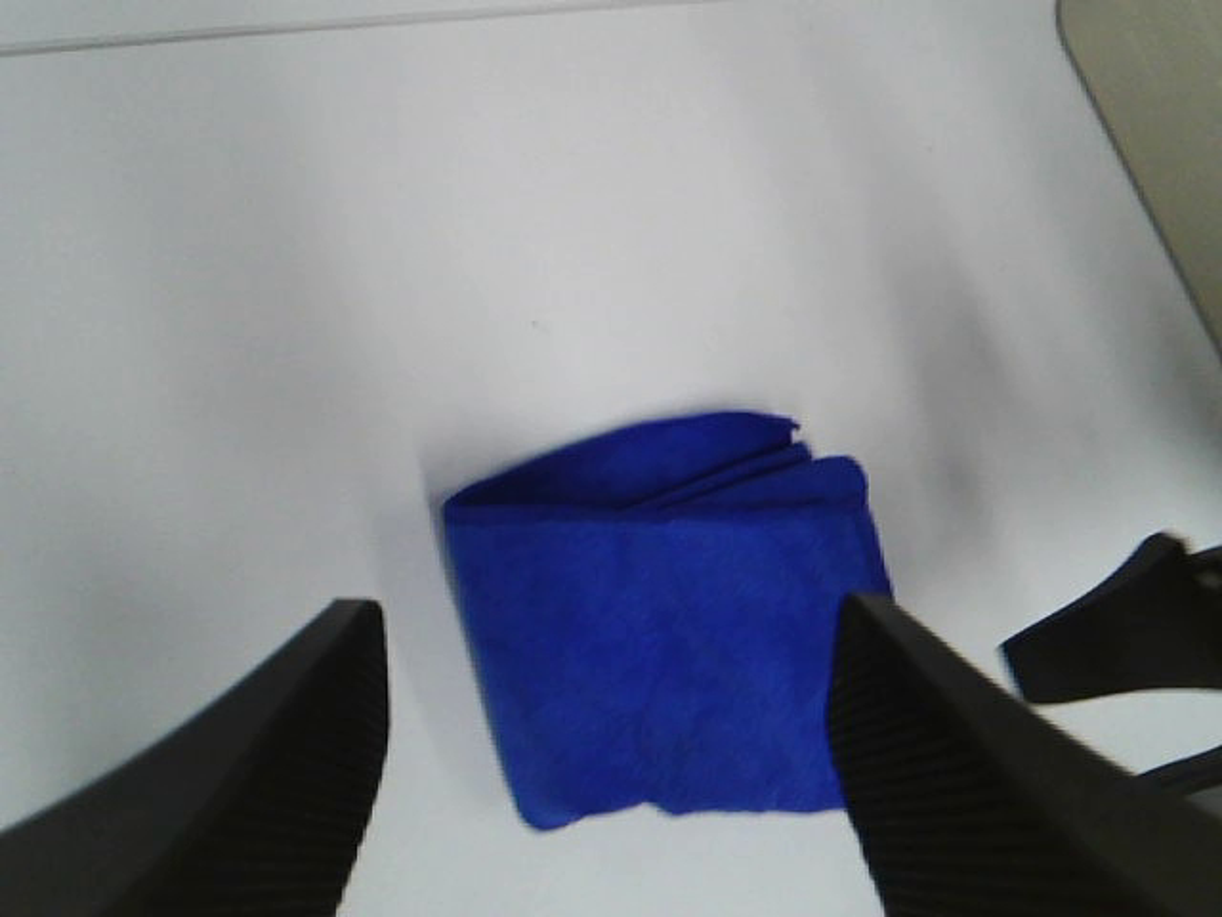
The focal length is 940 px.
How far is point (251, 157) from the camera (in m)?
0.334
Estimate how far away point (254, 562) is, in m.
0.312
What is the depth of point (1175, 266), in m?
0.527
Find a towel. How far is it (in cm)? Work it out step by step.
Pixel: (671, 614)
Edges: (646, 423), (704, 810)
Apparent span = √((704 − 646)² + (810 − 423)²) = 391 px
Actual span ≈ 14.2 cm
Depth = focal length × actual span ÷ apparent span = 940 × 14.2 ÷ 391 = 34.1 cm
